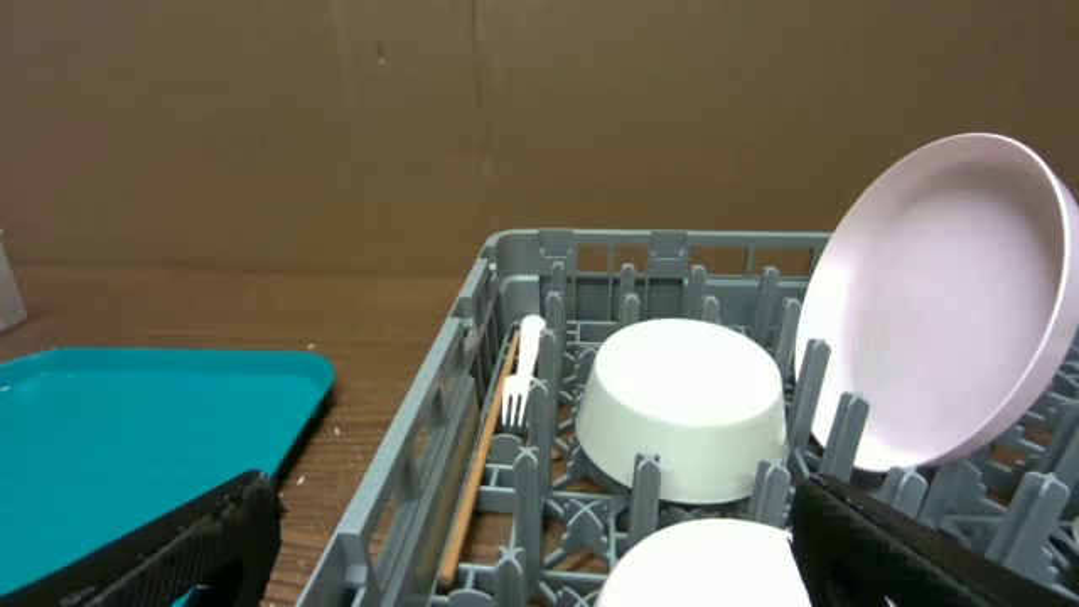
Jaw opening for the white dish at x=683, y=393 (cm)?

10.3 cm

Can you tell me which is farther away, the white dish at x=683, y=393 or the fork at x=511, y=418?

The fork

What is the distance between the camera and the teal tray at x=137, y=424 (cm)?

40.6 cm

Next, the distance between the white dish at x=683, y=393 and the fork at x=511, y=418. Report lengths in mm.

126 mm

